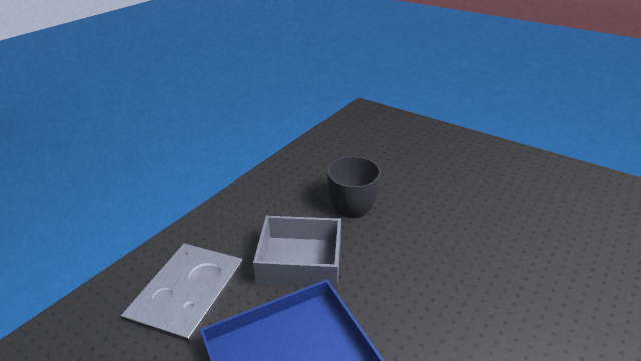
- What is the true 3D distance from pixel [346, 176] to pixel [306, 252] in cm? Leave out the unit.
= 15.6
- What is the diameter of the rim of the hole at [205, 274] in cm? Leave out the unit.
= 4.3
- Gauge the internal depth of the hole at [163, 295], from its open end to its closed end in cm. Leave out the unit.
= 0.3
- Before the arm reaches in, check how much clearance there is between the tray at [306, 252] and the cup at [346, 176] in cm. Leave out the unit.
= 4.1
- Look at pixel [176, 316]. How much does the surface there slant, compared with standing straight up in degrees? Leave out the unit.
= 90
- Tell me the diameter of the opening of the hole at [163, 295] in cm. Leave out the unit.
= 2.5
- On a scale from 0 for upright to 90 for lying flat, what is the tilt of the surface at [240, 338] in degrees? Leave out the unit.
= 90
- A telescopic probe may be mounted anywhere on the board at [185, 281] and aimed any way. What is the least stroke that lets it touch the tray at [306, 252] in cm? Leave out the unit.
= 2.5
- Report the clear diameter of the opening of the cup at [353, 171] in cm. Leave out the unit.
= 7.6
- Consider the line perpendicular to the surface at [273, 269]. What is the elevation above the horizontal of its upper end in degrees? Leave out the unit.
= 1
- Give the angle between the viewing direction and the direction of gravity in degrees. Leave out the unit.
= 55
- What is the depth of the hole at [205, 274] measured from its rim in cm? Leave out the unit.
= 0.4
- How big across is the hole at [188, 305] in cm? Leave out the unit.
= 1.3
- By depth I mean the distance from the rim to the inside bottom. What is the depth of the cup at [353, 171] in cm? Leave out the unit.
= 6.8
